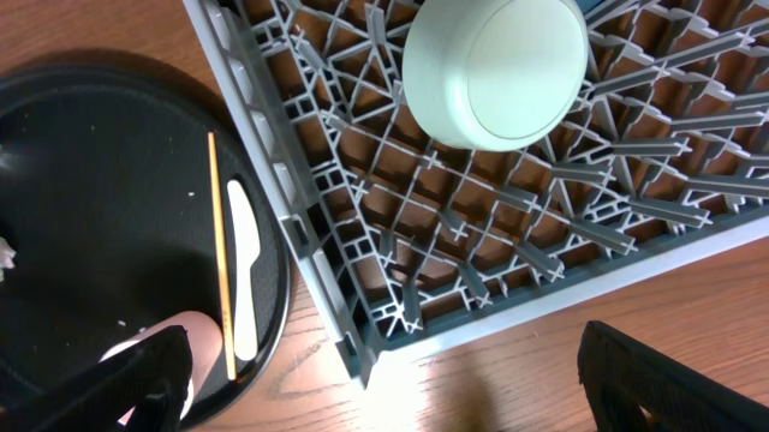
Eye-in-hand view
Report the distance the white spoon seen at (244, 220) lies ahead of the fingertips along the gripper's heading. 251 mm more.
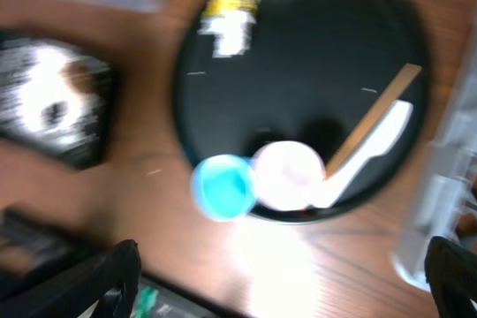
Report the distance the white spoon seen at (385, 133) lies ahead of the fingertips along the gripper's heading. 275 mm more.
